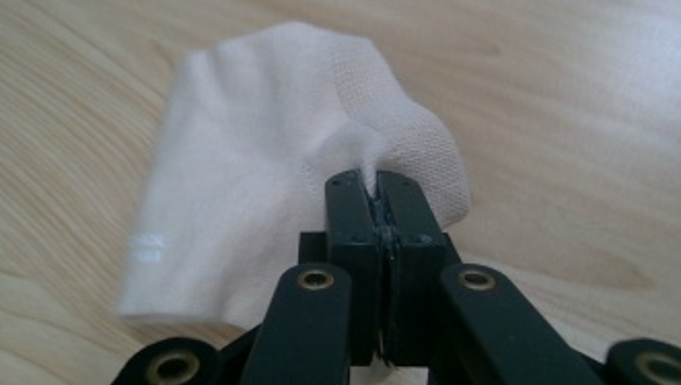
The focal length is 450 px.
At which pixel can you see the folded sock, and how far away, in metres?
(247, 186), 0.100 metres

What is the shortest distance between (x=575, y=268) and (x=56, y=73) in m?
0.204

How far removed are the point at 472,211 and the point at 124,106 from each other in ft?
0.438

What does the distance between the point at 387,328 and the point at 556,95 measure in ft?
0.376

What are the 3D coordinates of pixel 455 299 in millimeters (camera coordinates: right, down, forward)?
(17, 16, 67)

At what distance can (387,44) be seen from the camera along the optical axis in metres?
0.173

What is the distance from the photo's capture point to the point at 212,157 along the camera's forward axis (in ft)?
0.346

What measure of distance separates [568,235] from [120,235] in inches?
5.43

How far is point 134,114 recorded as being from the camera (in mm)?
167

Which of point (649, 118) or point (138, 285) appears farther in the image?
point (649, 118)

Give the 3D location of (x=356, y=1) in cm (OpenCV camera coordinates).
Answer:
(0.7, -8.0, 18.6)

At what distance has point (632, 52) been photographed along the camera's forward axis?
6.33 inches

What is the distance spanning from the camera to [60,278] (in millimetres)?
137

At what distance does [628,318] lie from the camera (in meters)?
0.119

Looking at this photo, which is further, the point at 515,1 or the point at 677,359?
the point at 515,1

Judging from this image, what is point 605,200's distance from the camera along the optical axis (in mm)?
135

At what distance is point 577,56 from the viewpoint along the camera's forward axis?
0.162 metres

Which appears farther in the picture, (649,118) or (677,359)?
(649,118)
